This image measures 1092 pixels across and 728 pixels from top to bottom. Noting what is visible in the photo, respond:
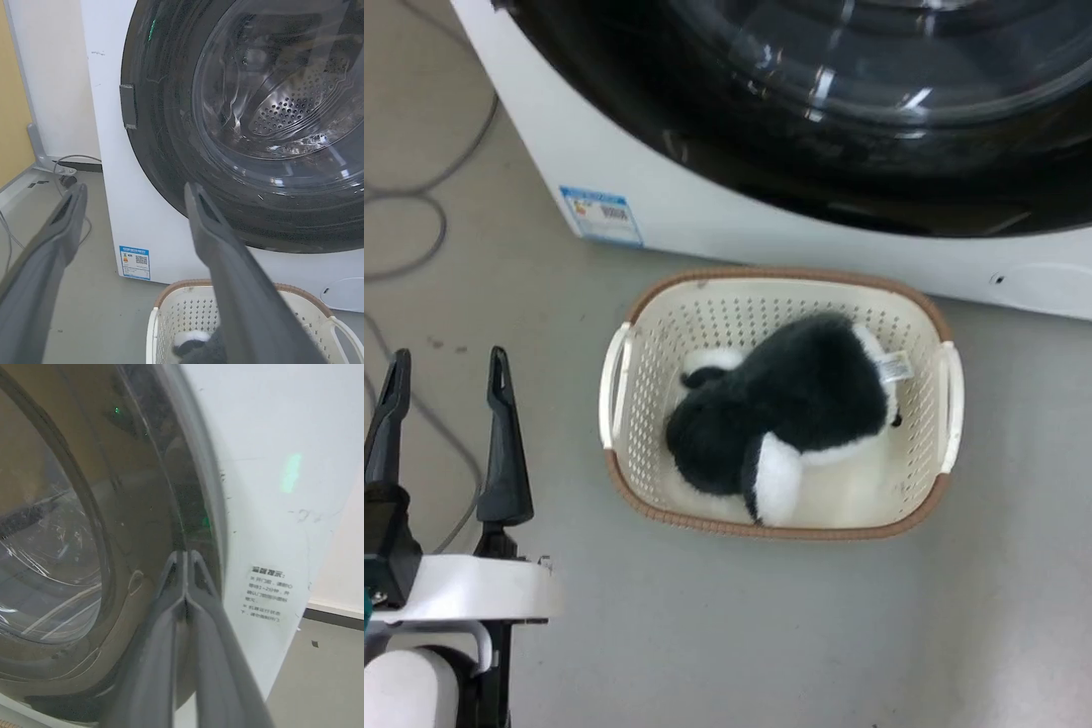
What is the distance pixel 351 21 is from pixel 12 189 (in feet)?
3.621

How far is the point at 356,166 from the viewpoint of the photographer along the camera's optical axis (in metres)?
0.414

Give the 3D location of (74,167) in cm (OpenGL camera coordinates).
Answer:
(-50.3, 6.7, -110.0)

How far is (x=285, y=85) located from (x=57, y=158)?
39.95 inches

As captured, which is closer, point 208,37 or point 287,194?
point 208,37

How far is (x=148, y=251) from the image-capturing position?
1.809 feet

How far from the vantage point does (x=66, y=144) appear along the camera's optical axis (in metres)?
1.042

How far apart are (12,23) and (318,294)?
1235 mm

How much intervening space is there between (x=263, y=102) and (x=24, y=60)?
0.924 meters

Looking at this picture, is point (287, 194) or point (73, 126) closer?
point (287, 194)

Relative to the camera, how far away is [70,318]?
554 mm

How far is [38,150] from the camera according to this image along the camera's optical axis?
39.64 inches

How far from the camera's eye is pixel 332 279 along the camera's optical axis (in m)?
0.535

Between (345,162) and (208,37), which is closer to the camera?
(208,37)

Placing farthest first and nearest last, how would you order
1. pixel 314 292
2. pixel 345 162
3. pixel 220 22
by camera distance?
pixel 314 292 → pixel 345 162 → pixel 220 22

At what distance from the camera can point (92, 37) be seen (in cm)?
32.2

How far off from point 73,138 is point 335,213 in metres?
0.969

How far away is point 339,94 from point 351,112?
0.037 metres

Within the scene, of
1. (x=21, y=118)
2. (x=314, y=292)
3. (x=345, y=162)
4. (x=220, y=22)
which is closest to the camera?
(x=220, y=22)

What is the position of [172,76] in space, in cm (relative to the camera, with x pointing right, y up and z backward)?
(-1.3, 14.3, -33.4)

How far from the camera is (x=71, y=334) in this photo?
0.525 m

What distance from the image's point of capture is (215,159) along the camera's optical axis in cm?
42.4

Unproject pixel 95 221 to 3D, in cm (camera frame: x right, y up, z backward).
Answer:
(-30.3, -13.9, -83.7)
